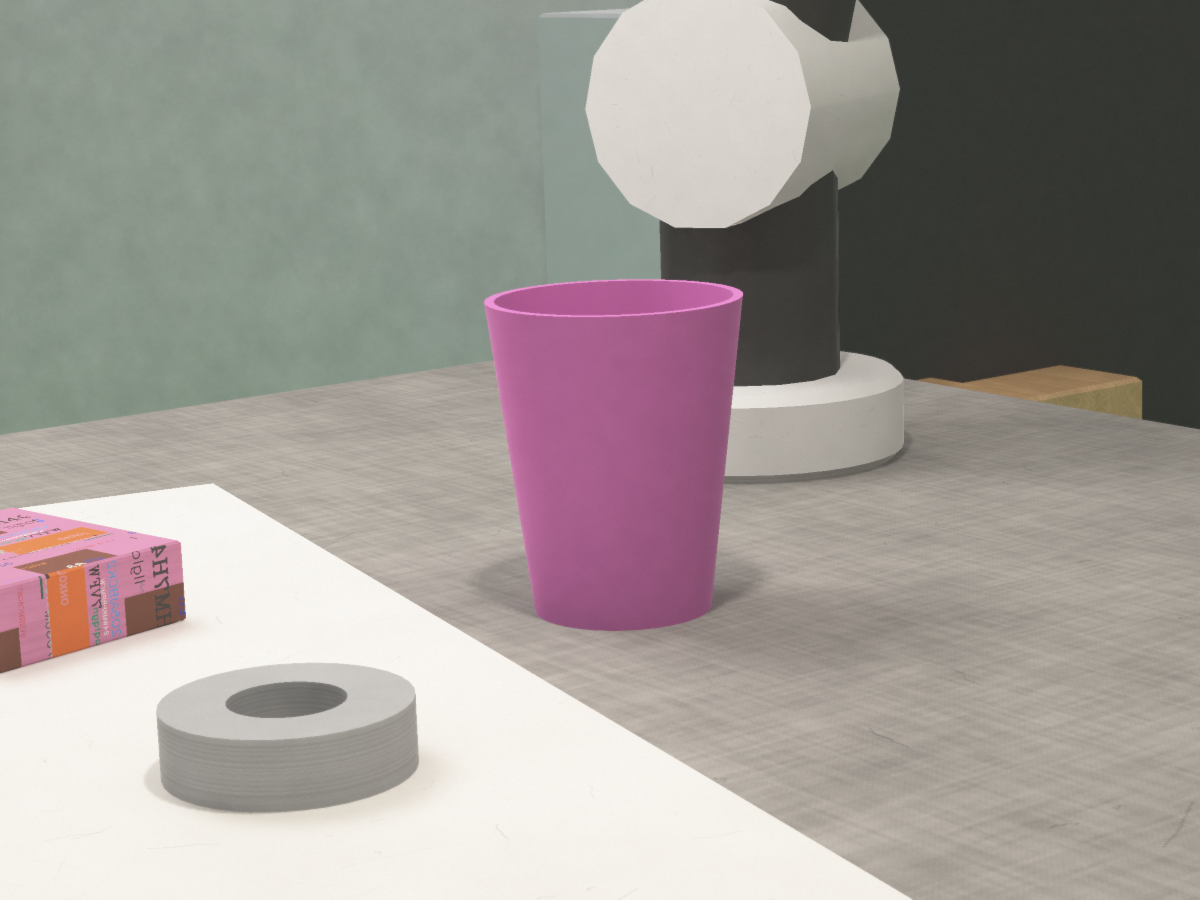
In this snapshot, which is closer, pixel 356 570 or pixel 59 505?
pixel 356 570

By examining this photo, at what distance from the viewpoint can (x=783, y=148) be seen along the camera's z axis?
953mm

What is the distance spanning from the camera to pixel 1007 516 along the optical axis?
91.5cm

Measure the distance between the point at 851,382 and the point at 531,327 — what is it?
10.60 inches

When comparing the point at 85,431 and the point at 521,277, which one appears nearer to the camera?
the point at 85,431

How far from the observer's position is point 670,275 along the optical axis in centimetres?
101.0

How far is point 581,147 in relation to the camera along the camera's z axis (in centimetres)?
260.0

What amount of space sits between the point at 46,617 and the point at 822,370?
36.6 centimetres

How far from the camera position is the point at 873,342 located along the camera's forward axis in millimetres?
2438

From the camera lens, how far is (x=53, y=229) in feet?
10.940

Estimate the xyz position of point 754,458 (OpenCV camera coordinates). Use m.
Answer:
(0.060, 0.003, 0.977)

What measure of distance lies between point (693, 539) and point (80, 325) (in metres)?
2.680

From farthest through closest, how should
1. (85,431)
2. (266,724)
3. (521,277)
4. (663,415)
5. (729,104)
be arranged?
(521,277), (85,431), (729,104), (663,415), (266,724)

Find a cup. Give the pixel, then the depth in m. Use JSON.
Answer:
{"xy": [618, 442], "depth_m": 0.761}

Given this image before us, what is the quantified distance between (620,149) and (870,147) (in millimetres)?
111

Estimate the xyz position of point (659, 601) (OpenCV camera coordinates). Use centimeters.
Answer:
(1.9, 4.7, 78.0)

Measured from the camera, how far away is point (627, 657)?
75.2cm

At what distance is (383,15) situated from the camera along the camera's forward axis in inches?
124.89
